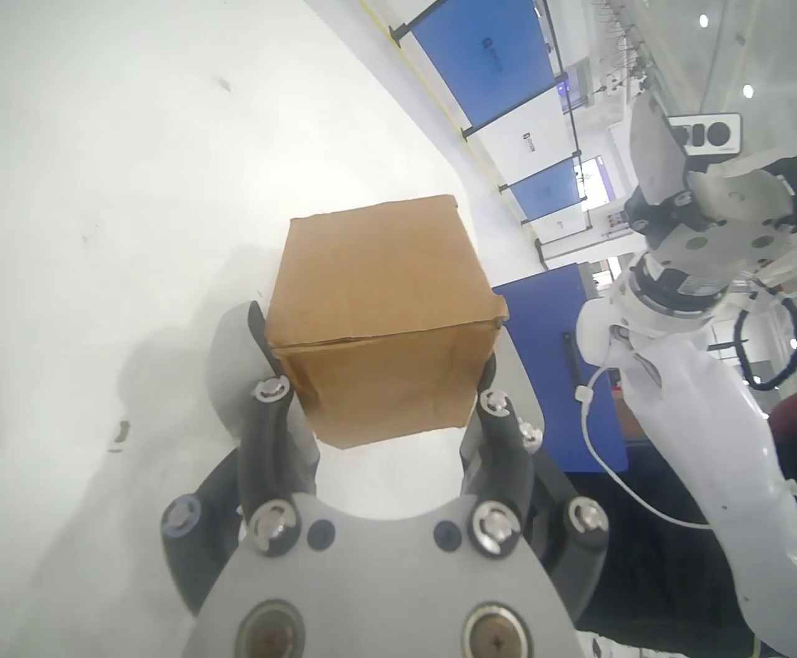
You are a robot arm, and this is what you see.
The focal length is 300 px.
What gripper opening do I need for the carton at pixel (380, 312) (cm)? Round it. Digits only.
8
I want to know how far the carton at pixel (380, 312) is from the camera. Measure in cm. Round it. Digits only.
10
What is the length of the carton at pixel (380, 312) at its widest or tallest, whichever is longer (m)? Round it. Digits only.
0.11
